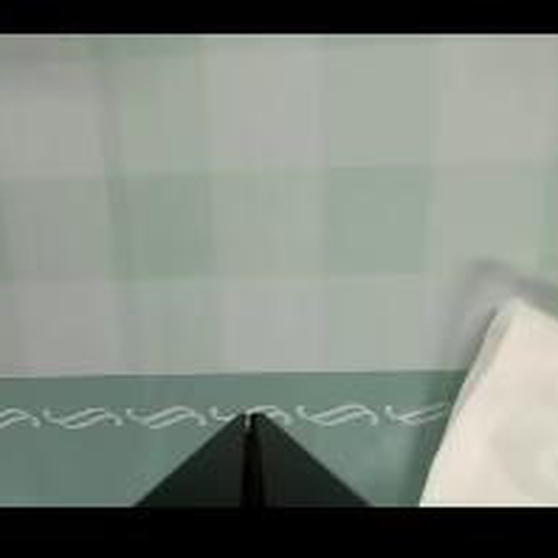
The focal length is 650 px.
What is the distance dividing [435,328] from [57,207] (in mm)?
162

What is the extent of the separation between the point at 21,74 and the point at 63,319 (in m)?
0.098

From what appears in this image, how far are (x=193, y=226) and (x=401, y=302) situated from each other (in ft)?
0.297

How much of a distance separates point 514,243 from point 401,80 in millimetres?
78

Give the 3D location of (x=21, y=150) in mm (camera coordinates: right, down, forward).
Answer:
(-101, -50, 250)

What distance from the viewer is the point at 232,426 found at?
0.179 m

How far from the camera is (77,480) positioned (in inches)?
11.33

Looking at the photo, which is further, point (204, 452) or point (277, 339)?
point (277, 339)

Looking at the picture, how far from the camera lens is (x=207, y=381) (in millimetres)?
277

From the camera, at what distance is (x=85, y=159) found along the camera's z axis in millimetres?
251

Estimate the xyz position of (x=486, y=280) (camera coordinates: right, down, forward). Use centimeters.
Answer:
(8.3, 0.1, 26.5)

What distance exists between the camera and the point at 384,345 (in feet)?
0.894

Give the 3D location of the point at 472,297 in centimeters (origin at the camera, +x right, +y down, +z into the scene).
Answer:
(7.8, 0.8, 26.7)

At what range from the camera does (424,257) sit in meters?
0.263

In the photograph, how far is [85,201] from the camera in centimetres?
25.5

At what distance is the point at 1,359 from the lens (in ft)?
0.897

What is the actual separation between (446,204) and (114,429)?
0.559 feet

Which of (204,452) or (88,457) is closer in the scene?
(204,452)

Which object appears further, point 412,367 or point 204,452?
point 412,367

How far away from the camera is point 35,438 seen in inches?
11.11

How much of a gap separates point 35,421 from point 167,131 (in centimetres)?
14.1
